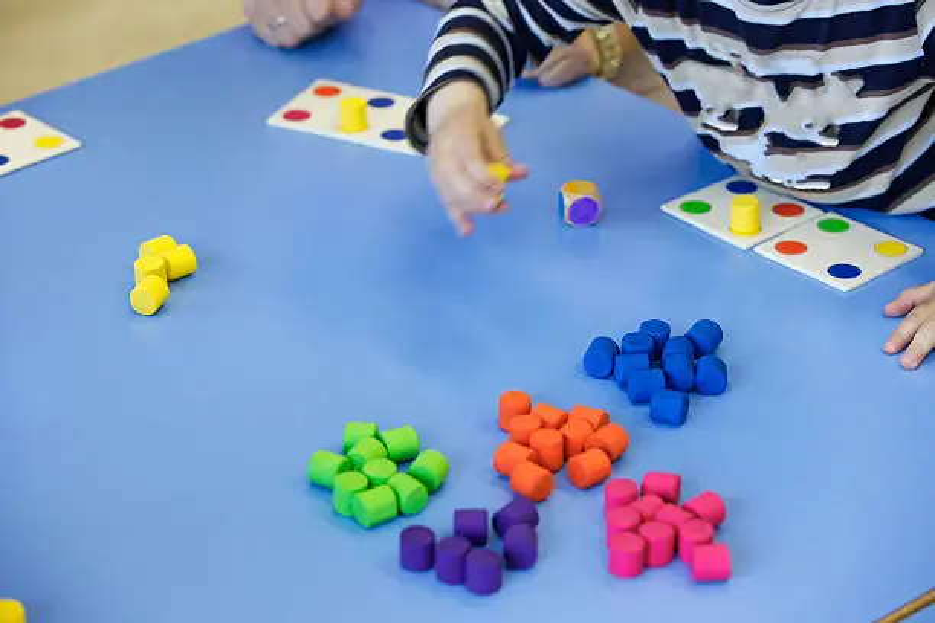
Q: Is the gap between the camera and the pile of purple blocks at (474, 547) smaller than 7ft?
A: yep
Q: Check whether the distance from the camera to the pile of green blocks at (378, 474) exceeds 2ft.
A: yep
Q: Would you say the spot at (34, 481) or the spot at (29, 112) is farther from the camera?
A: The spot at (29, 112) lies farther out.
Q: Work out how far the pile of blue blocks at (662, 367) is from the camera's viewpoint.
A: 5.0ft.
